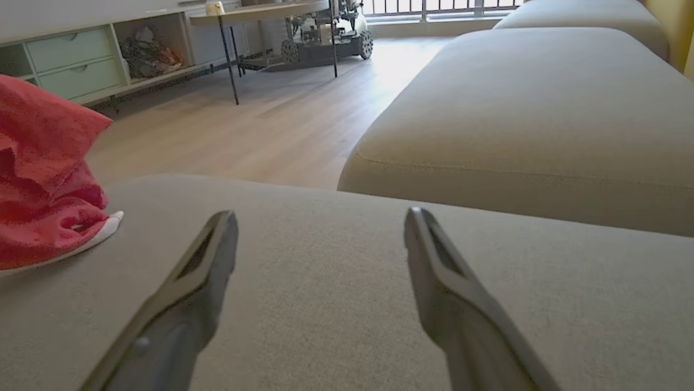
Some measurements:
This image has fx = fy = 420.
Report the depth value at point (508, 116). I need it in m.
0.631 meters
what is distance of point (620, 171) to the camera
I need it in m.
0.492 meters
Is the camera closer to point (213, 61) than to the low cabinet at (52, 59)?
nope
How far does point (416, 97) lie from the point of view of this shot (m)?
0.768 meters
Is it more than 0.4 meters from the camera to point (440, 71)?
yep
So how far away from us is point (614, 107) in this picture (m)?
0.628 meters
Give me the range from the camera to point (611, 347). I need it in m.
0.239 meters
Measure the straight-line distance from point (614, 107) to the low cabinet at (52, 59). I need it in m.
2.050 meters
